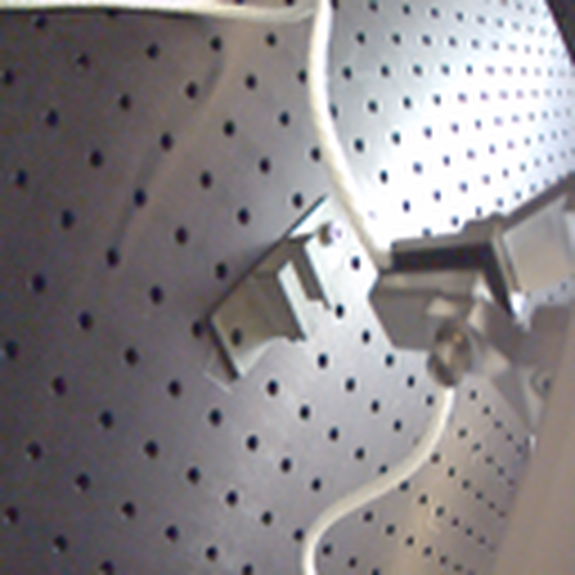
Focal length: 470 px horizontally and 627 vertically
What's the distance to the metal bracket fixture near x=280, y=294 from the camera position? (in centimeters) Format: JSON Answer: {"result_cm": 22.4}
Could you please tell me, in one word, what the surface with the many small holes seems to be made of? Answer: Metal
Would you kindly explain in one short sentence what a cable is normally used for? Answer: A cable is normally used to carry power or signals between devices.
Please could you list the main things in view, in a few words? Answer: Perforated board, angular brackets, pale cables
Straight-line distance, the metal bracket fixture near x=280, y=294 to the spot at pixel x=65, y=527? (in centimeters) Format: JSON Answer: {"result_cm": 13.1}
